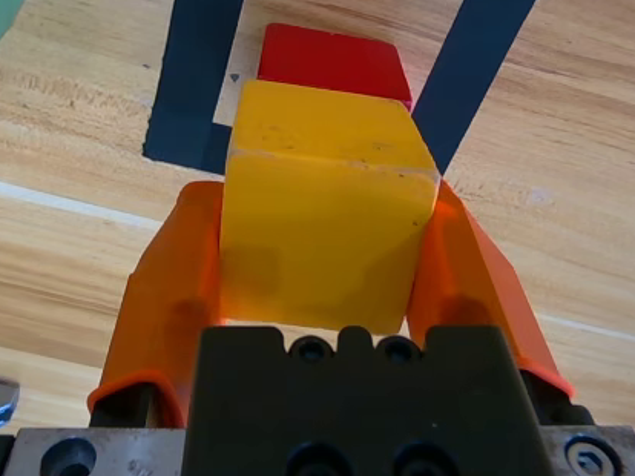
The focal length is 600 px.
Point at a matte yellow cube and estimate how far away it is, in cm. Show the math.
Position in the image: (333, 178)
Endpoints: (224, 196), (426, 225)
Size in the image = √((426 − 224)² + (225 − 196)²) = 204 px
Actual size ≈ 4.1 cm
Depth = focal length × actual size ÷ size in the image = 600 × 4.1 ÷ 204 = 12.1 cm
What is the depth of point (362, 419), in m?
0.070
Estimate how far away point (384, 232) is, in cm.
12.2
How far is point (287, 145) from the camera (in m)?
0.118
